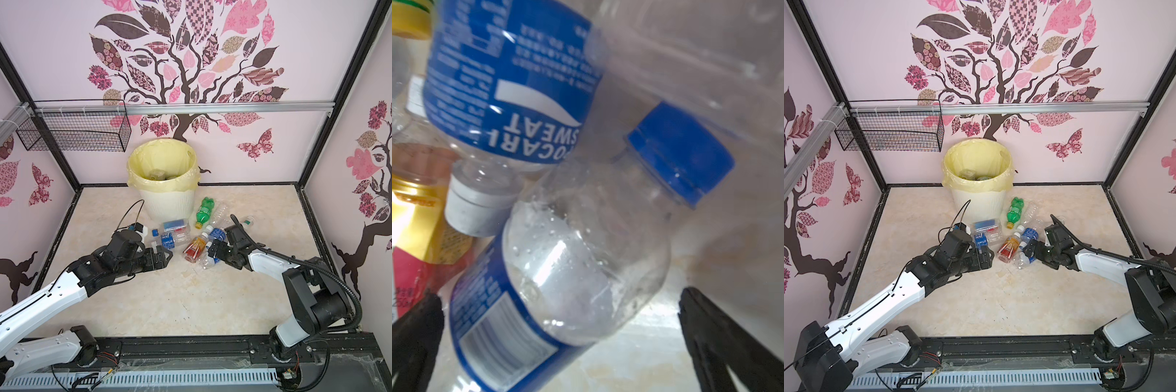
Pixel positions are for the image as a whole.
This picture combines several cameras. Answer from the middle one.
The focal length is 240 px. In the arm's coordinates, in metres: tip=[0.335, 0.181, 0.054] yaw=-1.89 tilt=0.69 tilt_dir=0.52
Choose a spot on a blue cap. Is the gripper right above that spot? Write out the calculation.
Blue cap: pixel (681, 154)
Spot straight below the gripper: (558, 303)
Gap right in the image ~ 0.043 m
Gap up in the image ~ 0.053 m
Image right, in the arm's axes = (cos(yaw), sin(yaw)) = (cos(-1.89), sin(-1.89)) = (-0.314, -0.949)
Image up, in the arm's axes = (-sin(yaw), cos(yaw)) = (0.949, -0.314)
Move = gap right * image right + gap up * image up = 0.043 * (-0.314, -0.949) + 0.053 * (0.949, -0.314) = (0.037, -0.057) m
Goal = tip + move = (0.335, 0.181) + (0.037, -0.057) = (0.372, 0.124) m
Length of the move = sqrt(0.037**2 + (-0.057)**2) = 0.068 m
Lined up (within 0.02 m)? 0.068 >= 0.02, so no
